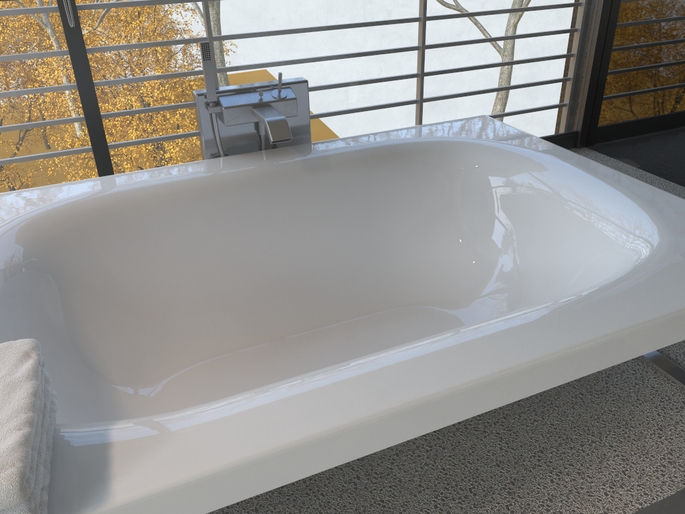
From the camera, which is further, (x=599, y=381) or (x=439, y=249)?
(x=439, y=249)

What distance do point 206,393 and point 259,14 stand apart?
2920 millimetres

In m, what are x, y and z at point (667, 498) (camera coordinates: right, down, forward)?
(0.76, 0.58, 1.39)

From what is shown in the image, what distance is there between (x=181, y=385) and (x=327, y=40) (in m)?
3.02

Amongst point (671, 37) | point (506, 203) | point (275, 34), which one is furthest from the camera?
point (275, 34)

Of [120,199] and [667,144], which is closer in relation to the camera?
[120,199]

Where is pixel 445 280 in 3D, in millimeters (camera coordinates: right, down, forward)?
(362, 102, 2089)

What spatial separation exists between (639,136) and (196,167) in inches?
94.2

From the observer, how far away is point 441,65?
14.7 feet

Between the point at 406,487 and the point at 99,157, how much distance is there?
5.90 ft

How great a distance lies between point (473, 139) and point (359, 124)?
2291 millimetres

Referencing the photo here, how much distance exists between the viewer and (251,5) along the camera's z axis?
12.7 ft

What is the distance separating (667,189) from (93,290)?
2.66m

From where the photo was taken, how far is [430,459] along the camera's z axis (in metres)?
1.51

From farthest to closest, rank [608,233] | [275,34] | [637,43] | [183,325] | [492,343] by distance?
[275,34] → [637,43] → [183,325] → [608,233] → [492,343]

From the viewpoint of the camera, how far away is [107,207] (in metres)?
1.78

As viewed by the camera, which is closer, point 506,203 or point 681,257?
point 681,257

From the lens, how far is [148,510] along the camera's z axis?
848 mm

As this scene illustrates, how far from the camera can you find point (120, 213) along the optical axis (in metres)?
1.79

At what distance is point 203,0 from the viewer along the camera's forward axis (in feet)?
17.1

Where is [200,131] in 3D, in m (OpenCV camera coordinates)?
(-0.49, -0.41, 2.03)

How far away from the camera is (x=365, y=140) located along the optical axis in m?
2.15

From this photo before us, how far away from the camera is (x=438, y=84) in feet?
14.7
